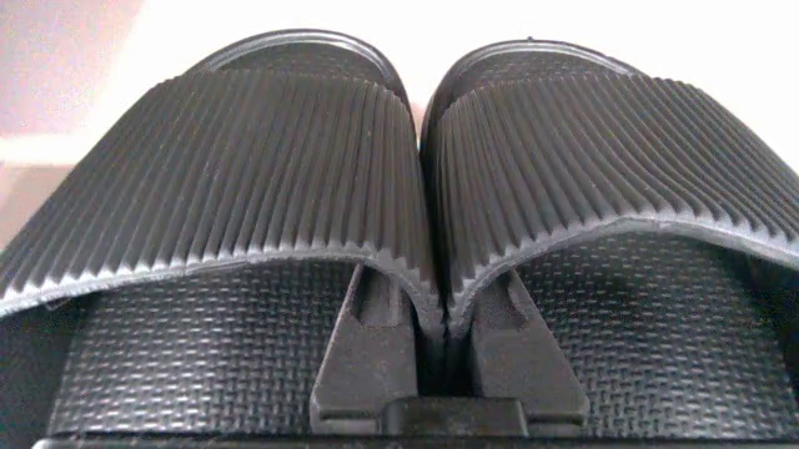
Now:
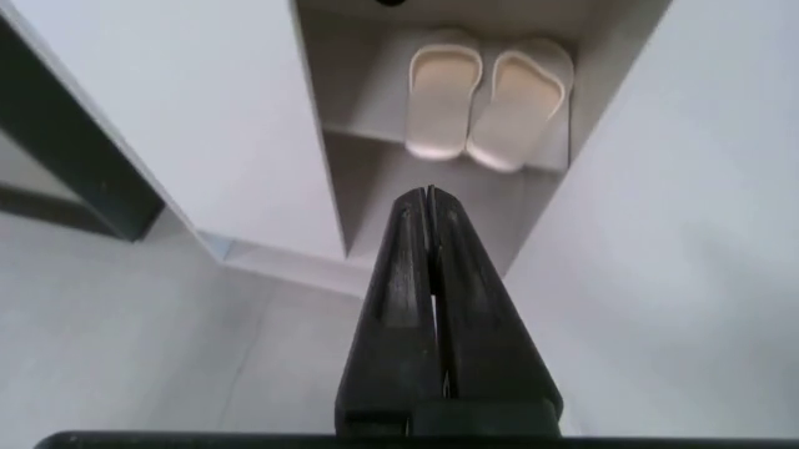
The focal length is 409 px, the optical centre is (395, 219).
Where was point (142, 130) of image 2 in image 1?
out of view
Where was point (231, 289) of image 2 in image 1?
out of view
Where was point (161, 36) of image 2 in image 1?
out of view
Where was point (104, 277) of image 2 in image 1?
out of view
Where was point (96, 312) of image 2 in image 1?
out of view
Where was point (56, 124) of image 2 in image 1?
out of view
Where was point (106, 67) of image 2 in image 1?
out of view
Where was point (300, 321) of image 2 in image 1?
out of view
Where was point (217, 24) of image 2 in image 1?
out of view
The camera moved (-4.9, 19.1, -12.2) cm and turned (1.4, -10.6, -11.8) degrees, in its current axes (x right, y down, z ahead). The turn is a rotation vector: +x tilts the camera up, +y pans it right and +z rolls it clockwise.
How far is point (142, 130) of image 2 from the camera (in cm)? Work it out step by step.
Match in image 1: out of view, so can't triangulate
Depth ~ 50.8 cm
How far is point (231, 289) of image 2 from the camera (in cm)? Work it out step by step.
Match in image 1: out of view, so can't triangulate
Depth ~ 87.6 cm
